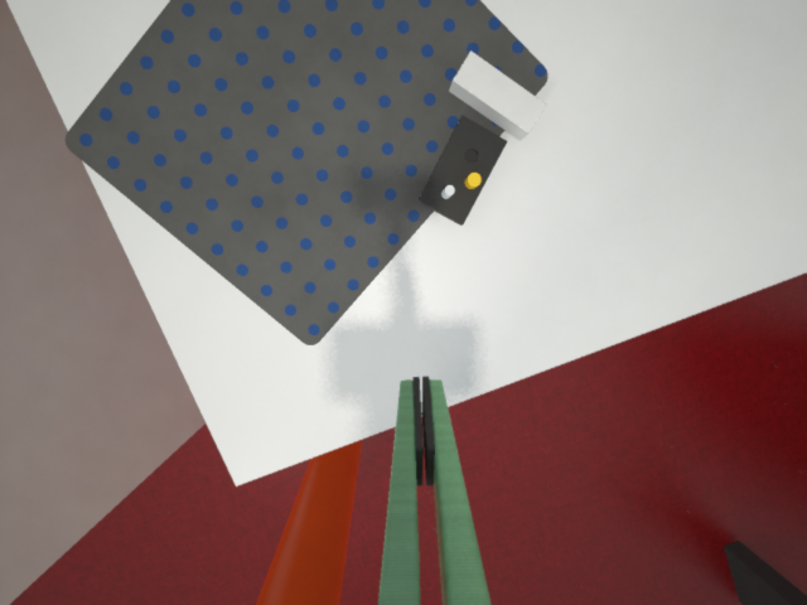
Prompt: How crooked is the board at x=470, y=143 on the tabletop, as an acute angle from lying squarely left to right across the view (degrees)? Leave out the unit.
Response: 62

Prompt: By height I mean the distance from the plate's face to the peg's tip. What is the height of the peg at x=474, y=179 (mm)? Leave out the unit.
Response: 12

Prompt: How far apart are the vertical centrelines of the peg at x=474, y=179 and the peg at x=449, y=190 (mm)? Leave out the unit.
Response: 24

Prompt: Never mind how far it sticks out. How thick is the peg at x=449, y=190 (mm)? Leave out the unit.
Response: 8

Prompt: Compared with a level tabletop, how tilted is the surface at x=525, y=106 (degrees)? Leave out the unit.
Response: 0

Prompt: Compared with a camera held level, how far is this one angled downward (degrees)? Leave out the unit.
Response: 82

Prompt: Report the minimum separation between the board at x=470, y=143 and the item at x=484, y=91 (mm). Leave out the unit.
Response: 11

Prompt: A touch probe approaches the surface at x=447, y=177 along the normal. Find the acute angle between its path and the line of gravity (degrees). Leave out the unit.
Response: 0

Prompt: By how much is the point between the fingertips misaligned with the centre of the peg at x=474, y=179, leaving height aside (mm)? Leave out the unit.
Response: 123

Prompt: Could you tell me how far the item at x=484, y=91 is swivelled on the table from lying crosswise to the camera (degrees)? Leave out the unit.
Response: 32

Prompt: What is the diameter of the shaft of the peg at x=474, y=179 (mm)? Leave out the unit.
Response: 12

